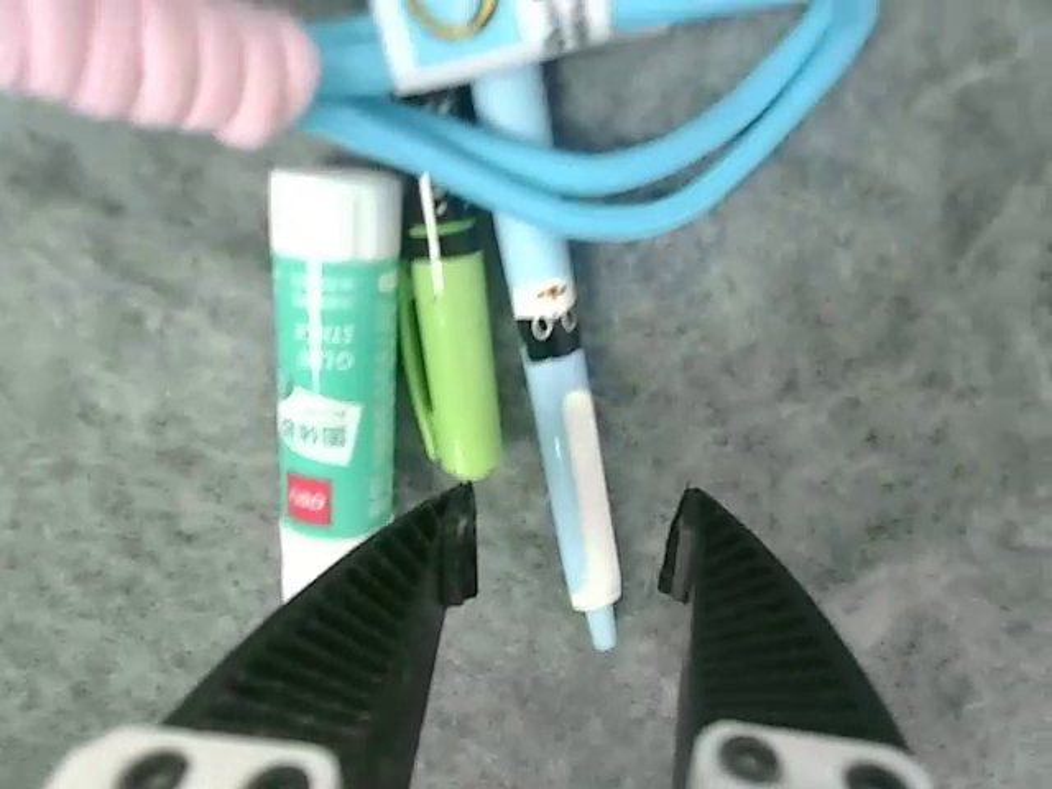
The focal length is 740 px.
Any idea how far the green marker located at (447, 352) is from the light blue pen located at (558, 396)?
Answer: 2.1 cm
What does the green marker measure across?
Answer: 1.6 cm
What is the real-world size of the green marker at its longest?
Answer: 5.3 cm
